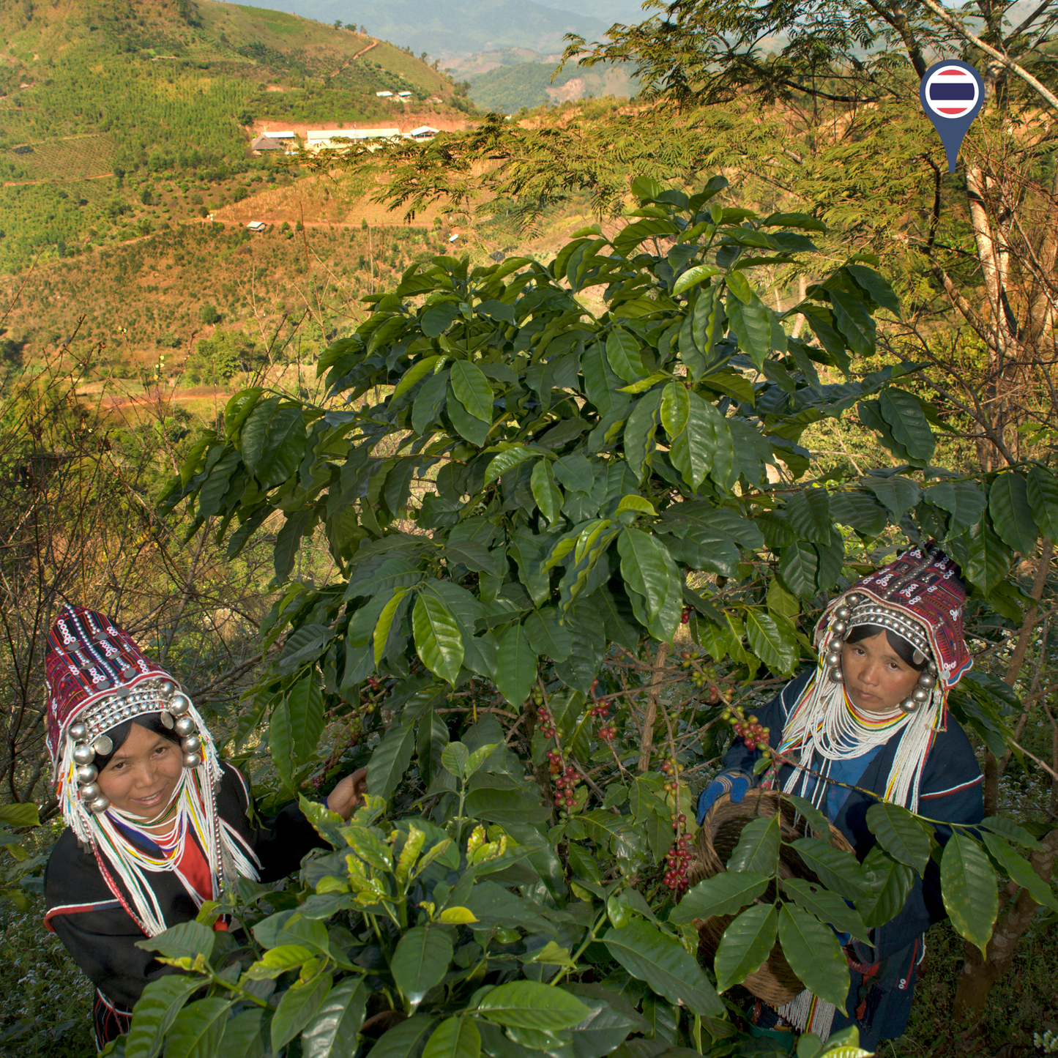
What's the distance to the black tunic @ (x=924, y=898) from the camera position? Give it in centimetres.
I'd estimate 151.4 cm.
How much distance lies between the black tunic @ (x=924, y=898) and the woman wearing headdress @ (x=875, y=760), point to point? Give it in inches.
I get 9.4 in.
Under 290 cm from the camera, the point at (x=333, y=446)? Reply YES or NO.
YES
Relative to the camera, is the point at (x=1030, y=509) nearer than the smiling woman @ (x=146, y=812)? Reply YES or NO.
YES
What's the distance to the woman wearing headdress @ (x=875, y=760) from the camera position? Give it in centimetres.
That's 160.4 cm.
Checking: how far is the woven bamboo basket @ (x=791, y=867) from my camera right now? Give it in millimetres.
The depth is 1618 mm.
